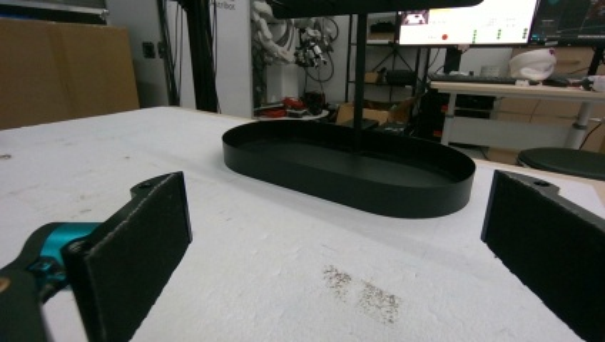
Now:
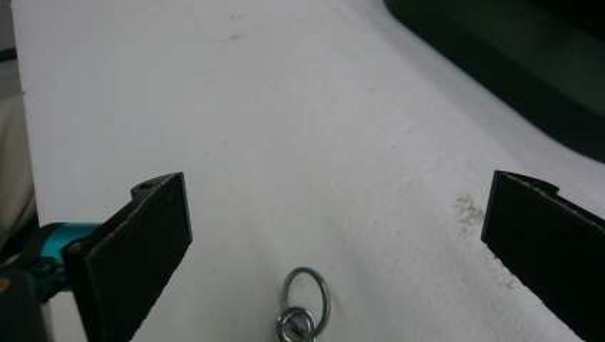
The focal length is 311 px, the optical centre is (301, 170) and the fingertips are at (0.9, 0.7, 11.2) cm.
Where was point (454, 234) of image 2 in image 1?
[331, 299]
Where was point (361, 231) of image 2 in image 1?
[243, 328]
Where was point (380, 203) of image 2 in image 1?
[256, 297]
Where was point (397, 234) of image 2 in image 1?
[280, 318]
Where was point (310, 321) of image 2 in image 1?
out of view
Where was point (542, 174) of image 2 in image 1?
[383, 237]
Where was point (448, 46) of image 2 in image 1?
[281, 177]
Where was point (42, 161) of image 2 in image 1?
out of view
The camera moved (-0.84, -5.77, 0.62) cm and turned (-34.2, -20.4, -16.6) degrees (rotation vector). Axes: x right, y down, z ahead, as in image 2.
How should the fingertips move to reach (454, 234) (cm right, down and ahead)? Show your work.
Match in image 1: (331, 299)
Lens distortion: small
With the camera's turn undone = (331, 299) rotated by (34.2, 20.4, 16.6) degrees = (434, 129)
Disparity in y = 129 − 234 = -105 px
Pixels from centre = 129 − 170 = -41 px
Depth = (focal length × move down − pixels from centre × move ahead) / disparity = (311 × (-5.77) − (-41) × 0.62) / (-105) = (-1794.47 − (-25.42)) / (-105) = -1769.05 / (-105) = 16.8 cm
Right of the camera = (x − centre x) × depth / focal length = (454 − 301) × 16.8 / 311 = 8.3 cm
Down from the camera = (y − centre y) × depth / focal length = (234 − 170) × 16.8 / 311 = 3.5 cm
From the fingertips = (right, down, depth) − fingertips = (8.3, 3.5, 16.8) − (0.9, 0.7, 11.2) = (7.4, 2.8, 5.6) cm
Would the fingertips close on that exact spot? no
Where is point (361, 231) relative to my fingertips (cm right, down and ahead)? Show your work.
Match in image 1: (243, 328)
Lens distortion: small
With the camera's turn undone = (243, 328) rotated by (34.2, 20.4, 16.6) degrees = (344, 126)
Disparity in y = 126 − 231 = -105 px
Pixels from centre = 126 − 170 = -44 px
Depth = (focal length × move down − pixels from centre × move ahead) / disparity = (311 × (-5.77) − (-44) × 0.62) / (-105) = (-1794.47 − (-27.28)) / (-105) = -1767.19 / (-105) = 16.8 cm
Right of the camera = (x − centre x) × depth / focal length = (361 − 301) × 16.8 / 311 = 3.2 cm
Down from the camera = (y − centre y) × depth / focal length = (231 − 170) × 16.8 / 311 = 3.3 cm
From the fingertips = (right, down, depth) − fingertips = (3.2, 3.3, 16.8) − (0.9, 0.7, 11.2) = (2.3, 2.6, 5.6) cm
Would the fingertips close on that exact spot? no
